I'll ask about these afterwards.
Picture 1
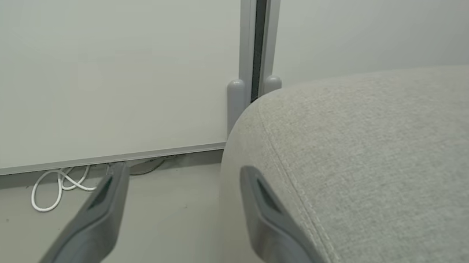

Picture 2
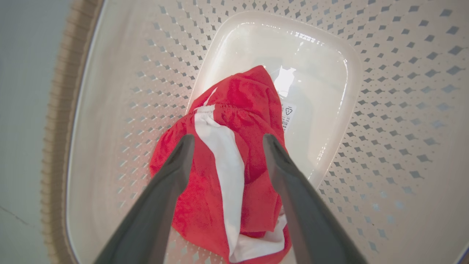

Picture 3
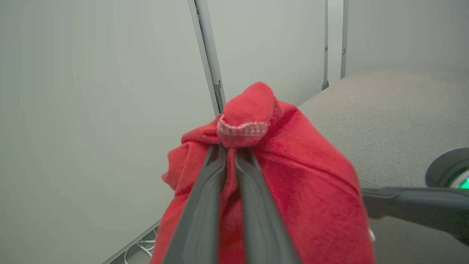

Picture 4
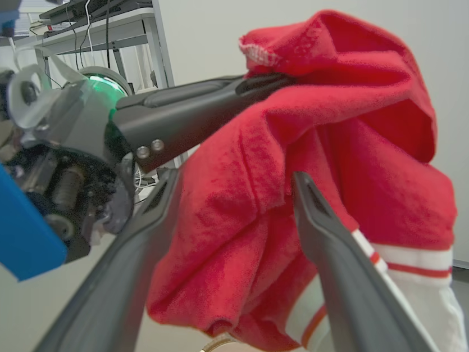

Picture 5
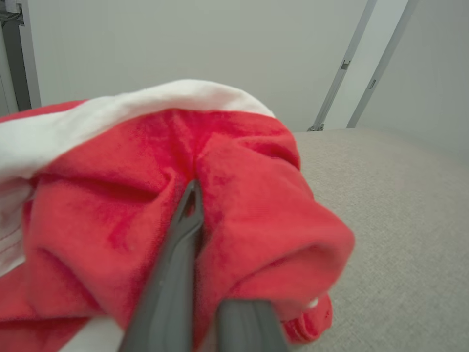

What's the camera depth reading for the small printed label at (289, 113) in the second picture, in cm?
22.0 centimeters
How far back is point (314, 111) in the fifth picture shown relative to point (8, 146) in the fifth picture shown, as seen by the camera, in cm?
101.6 centimeters
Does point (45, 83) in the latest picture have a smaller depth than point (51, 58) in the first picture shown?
yes
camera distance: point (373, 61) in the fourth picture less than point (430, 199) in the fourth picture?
yes
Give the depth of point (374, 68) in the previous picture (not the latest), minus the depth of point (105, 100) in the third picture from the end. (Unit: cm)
-40.8 centimeters
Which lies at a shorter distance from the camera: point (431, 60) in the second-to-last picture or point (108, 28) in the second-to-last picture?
point (431, 60) in the second-to-last picture
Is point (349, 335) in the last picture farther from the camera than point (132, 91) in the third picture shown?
no
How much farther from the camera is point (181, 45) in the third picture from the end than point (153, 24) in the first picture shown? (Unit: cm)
8.5 centimeters
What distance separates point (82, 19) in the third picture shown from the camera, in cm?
43.4 centimeters
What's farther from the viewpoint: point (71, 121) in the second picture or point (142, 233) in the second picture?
point (71, 121) in the second picture
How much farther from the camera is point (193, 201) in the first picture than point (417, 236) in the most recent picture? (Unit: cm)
37.5 centimeters
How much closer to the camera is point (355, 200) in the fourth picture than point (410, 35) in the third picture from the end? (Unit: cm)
82.6 centimeters
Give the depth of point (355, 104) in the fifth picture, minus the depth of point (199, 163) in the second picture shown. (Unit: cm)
91.0 centimeters
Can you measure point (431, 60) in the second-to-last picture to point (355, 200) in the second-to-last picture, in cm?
56.0 centimeters
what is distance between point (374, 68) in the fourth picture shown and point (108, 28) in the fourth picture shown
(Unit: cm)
121.9 centimeters
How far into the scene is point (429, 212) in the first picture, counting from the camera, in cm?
17.1 centimeters
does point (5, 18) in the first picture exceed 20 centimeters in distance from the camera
yes
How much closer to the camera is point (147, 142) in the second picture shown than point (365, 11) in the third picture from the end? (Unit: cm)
90.3 centimeters
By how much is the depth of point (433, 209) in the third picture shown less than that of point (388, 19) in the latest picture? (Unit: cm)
81.1 centimeters
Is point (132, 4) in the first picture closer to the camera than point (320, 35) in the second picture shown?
no
